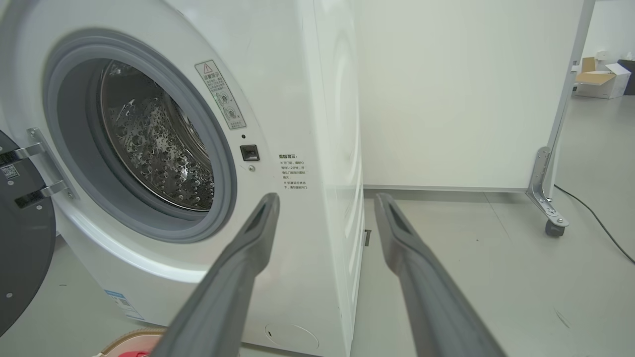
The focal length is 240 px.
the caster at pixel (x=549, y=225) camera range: 75.7 cm
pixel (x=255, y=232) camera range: 9.0 cm
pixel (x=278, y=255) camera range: 38.0 cm
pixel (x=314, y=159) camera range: 28.6 cm
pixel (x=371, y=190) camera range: 107.2 cm
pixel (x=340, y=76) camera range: 39.7 cm
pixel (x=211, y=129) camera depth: 31.2 cm
